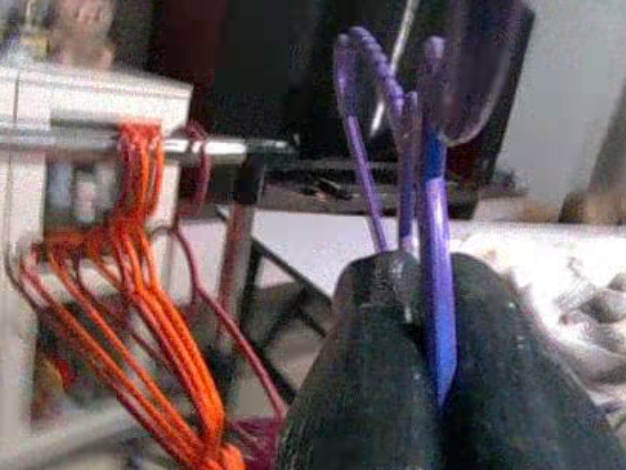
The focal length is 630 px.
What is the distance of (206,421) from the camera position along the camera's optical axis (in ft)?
1.398

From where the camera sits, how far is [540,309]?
0.737 metres

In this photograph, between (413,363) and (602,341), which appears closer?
(413,363)

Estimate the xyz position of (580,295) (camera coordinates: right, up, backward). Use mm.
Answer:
(342, -77, -776)

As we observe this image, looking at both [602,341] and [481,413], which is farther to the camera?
[602,341]

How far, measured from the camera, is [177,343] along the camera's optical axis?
430 mm

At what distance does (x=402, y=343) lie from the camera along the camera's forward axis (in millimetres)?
69

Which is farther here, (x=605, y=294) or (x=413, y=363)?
(x=605, y=294)

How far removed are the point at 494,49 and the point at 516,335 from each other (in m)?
0.031

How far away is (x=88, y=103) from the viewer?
44.49 inches

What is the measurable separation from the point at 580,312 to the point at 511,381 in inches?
30.78

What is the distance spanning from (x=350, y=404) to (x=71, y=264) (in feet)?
1.529

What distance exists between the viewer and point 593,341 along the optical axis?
2.335ft

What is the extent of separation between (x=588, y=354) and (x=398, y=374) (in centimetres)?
71.1

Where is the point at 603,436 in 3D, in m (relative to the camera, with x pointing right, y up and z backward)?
(0.029, -0.020, -0.061)

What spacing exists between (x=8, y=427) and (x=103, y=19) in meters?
0.827

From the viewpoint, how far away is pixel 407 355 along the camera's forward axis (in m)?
0.068

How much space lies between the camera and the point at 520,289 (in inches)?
29.94

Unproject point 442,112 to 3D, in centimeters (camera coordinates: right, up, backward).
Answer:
(1.5, 1.4, -7.2)

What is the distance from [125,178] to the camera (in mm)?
437

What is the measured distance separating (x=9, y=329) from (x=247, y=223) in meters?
0.756
